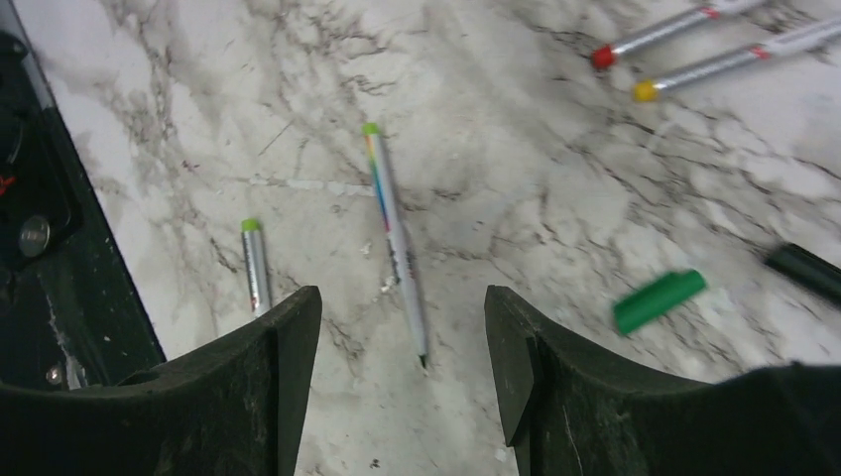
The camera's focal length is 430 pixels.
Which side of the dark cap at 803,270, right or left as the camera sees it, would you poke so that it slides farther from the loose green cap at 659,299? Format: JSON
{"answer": "left"}
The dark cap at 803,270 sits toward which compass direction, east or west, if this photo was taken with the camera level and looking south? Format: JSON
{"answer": "west"}
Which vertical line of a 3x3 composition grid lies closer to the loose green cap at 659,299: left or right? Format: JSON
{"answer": "right"}
